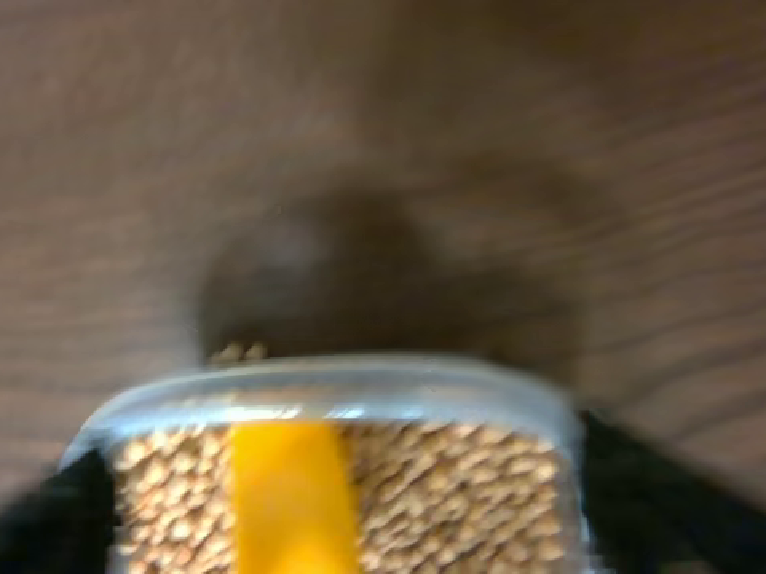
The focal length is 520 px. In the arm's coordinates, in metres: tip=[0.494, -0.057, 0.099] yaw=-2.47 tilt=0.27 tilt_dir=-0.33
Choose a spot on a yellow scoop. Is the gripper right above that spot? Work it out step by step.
Yellow scoop: pixel (292, 493)
Where the gripper would land: (350, 393)
Gap right in the picture: about -0.015 m
Gap up in the picture: about -0.029 m
Picture right, in the arm's axes = (cos(yaw), sin(yaw)) = (cos(-2.47), sin(-2.47)) = (-0.783, -0.622)
Picture up, in the arm's axes = (-sin(yaw), cos(yaw)) = (0.622, -0.783)
Move = gap right * picture right + gap up * picture up = -0.015 * (-0.783, -0.622) + (-0.029) * (0.622, -0.783) = (-0.006, 0.032) m
Target = tip + move = (0.494, -0.057) + (-0.006, 0.032) = (0.488, -0.025) m
Distance to move = sqrt((-0.006)^2 + 0.032^2) = 0.033 m
Lined up (within 0.02 m)? 0.033 >= 0.02, so no
